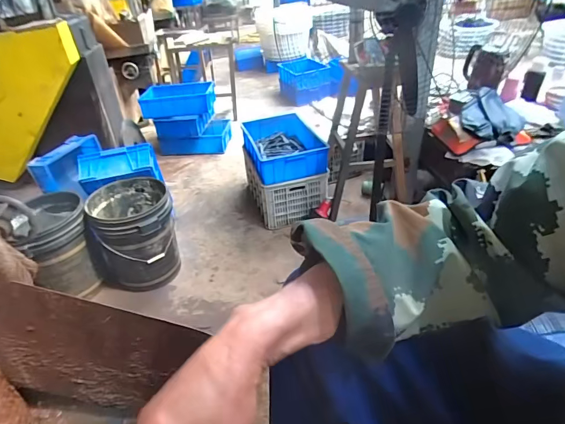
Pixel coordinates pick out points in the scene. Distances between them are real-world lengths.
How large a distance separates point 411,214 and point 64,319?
1.310ft

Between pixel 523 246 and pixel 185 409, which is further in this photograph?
pixel 523 246

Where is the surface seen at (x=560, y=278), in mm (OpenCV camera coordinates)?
(196, 47, 286)

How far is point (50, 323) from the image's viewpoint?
1.393 feet

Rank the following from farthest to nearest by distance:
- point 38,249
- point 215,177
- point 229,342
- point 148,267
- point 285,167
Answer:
point 215,177 → point 285,167 → point 148,267 → point 38,249 → point 229,342

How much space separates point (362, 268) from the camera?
0.957ft

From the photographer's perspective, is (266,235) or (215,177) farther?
(215,177)

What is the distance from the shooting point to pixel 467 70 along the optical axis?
2.146 m

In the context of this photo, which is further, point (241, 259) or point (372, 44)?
point (241, 259)

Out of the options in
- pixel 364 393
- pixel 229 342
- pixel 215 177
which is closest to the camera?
pixel 229 342

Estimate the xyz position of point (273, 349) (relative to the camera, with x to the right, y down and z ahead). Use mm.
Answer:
(-8, 102, 279)

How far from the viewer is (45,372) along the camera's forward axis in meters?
0.461

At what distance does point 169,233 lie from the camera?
1.706 metres

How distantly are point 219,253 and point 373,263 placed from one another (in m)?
1.753

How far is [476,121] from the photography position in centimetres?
162.5

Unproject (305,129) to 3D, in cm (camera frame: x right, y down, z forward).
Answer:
(13.5, -52.0, 239.3)

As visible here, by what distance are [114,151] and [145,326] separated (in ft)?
5.332

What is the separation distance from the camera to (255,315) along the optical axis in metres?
0.284

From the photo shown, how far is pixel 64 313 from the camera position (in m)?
0.416

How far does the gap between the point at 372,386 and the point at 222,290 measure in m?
1.419

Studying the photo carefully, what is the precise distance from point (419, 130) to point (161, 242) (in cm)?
128.7

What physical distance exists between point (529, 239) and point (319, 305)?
16.0 cm

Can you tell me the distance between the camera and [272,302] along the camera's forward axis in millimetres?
297
